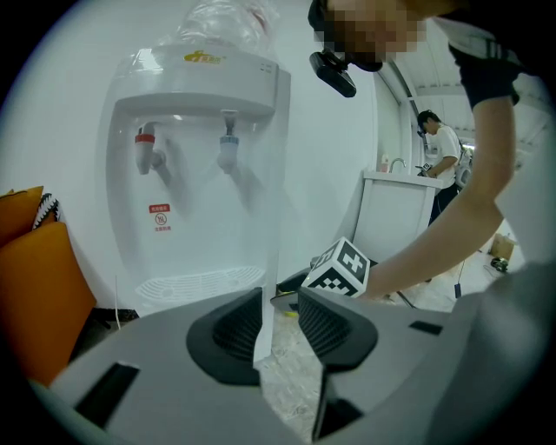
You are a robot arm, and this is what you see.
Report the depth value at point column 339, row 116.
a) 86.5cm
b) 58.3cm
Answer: b
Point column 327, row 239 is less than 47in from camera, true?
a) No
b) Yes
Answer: b
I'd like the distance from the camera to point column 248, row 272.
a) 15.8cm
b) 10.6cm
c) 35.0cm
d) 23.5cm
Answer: d
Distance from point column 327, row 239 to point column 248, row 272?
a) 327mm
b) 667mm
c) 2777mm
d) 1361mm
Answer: b
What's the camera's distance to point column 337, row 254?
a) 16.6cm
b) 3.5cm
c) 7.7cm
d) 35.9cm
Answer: a
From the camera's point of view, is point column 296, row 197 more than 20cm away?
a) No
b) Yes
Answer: b
